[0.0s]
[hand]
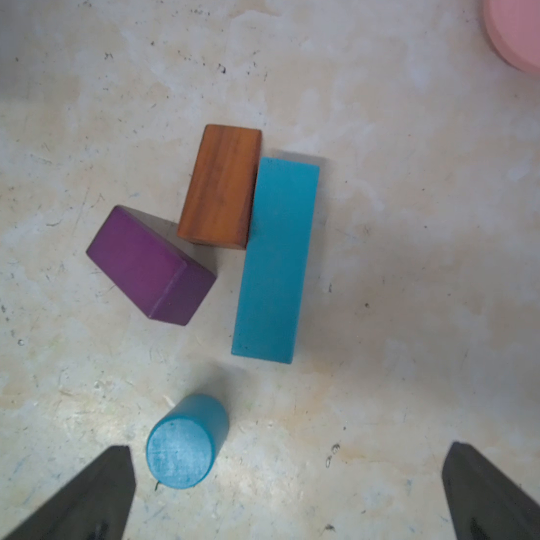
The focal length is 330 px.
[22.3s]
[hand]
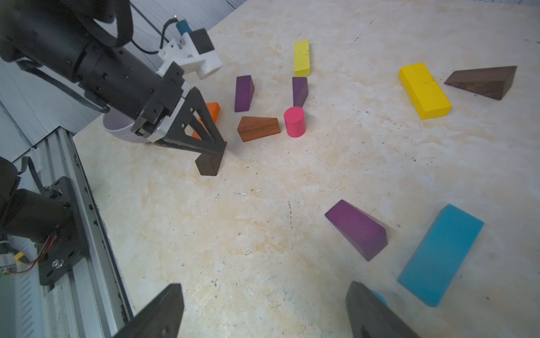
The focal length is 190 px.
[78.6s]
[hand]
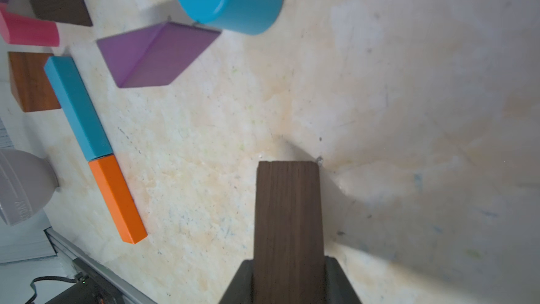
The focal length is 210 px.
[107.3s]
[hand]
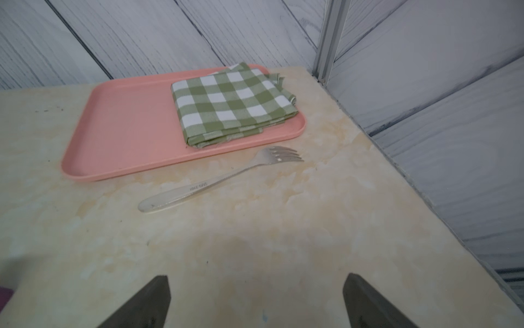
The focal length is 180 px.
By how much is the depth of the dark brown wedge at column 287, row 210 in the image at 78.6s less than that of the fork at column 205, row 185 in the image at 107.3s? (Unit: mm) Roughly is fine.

116 mm

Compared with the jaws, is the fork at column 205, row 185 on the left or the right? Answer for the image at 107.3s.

Left

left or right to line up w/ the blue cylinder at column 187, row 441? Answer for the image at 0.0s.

Left

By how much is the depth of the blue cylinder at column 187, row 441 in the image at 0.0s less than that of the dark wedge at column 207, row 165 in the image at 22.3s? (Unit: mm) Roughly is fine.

149 mm

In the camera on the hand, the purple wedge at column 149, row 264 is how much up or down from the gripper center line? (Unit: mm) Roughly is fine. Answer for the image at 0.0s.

Up: 20 mm

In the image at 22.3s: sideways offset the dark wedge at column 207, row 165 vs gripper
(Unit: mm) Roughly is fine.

Left: 91 mm

